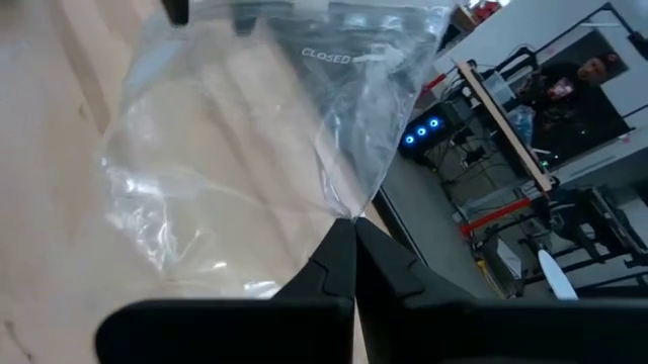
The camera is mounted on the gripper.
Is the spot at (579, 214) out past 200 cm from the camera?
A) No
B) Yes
B
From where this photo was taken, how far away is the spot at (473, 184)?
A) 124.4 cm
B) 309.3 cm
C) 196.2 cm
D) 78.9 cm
B
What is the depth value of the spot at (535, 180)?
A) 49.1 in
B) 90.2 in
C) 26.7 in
B
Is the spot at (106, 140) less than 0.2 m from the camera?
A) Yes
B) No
B
